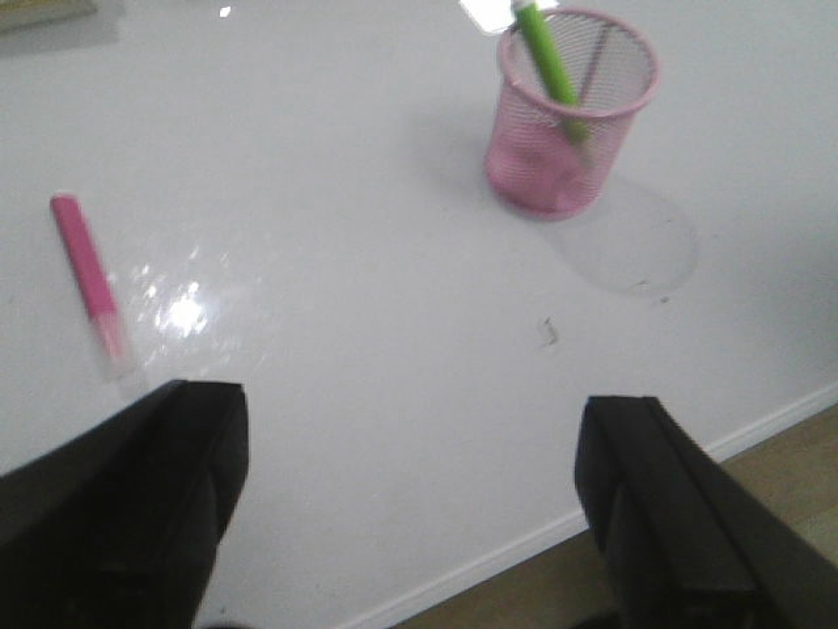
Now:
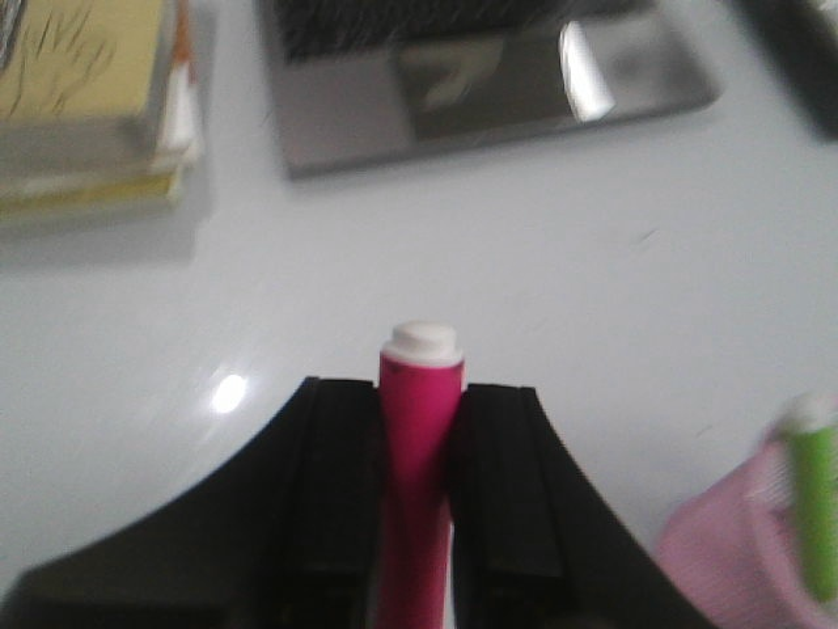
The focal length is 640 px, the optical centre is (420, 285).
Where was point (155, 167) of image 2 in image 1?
out of view
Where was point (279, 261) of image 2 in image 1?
[191, 29]
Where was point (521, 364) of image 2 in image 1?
[379, 75]
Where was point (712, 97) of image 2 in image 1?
out of view
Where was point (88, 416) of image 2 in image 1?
[66, 133]
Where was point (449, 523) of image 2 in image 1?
out of view
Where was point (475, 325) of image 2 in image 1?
[344, 55]
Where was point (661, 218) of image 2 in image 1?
out of view
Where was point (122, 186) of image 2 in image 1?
out of view
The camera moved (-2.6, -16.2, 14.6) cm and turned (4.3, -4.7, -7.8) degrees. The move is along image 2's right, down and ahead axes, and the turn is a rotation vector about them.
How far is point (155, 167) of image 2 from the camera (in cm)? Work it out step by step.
Same point in image 1: out of view, so can't triangulate
Depth by eye ≈ 37.1 cm
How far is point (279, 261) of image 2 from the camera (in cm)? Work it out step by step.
Same point in image 1: (191, 29)
Lens distortion: small
Corrected for the turn = (191, 29) rotated by (-4.3, 4.7, 7.8) degrees = (285, 65)
Shift in y = 65 − 261 = -196 px
Pixels from centre = 65 − 285 = -220 px
Depth = (focal length × move down − pixels from centre × move ahead) ÷ shift = (640 × (-16.2) − (-220) × 14.6) ÷ (-196) = (-10368 − (-3212)) ÷ (-196) = -7156 ÷ (-196) = 36.5 cm
